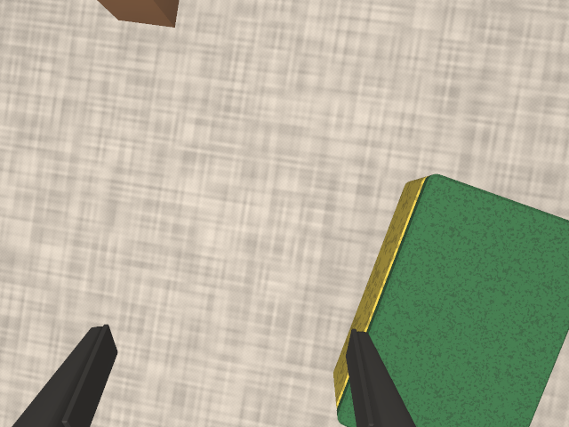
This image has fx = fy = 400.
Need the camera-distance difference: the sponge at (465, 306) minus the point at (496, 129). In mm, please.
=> -34 mm.
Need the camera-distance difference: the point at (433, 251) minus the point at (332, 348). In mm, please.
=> -39 mm.
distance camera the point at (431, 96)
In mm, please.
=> 158 mm.
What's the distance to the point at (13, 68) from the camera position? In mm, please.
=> 173 mm.
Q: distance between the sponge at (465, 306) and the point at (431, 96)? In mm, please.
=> 83 mm.
